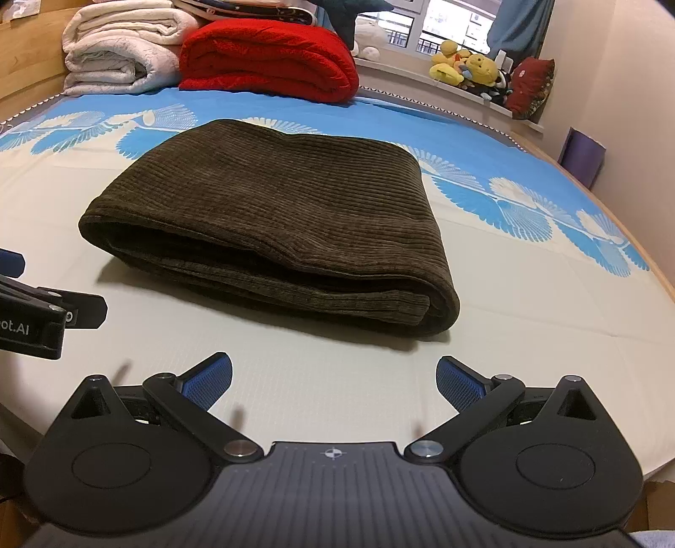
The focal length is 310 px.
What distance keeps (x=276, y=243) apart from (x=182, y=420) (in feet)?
0.52

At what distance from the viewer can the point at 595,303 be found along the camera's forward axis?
363 mm

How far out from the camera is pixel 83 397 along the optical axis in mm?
64

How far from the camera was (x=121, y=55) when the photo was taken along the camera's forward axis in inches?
25.87

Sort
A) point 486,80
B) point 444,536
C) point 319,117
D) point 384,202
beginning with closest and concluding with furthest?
point 444,536 < point 384,202 < point 319,117 < point 486,80

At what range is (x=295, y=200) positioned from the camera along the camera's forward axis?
303 mm

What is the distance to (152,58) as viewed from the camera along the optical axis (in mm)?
682

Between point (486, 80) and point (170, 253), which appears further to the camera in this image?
point (486, 80)

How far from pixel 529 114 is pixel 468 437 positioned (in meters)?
1.71

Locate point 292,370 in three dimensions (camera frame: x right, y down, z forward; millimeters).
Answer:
(-29, 60, 209)

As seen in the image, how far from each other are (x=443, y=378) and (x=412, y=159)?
33.8 centimetres

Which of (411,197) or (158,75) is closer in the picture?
(411,197)

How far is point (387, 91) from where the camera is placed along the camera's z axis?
4.071 ft

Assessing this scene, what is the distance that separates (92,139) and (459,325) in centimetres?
69.7

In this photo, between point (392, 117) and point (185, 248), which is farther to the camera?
point (392, 117)

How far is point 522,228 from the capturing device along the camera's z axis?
478mm

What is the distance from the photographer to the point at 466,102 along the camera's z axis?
123.4 centimetres

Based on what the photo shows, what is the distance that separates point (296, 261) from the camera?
0.21 meters

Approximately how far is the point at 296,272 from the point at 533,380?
0.23 m

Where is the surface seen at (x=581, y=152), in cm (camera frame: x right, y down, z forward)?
(111.5, -58.8, 101.2)

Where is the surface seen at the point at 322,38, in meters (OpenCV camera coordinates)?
(-0.038, -0.744, 0.753)

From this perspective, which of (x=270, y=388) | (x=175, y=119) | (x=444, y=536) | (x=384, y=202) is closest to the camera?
(x=444, y=536)

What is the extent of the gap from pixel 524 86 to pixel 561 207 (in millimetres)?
967
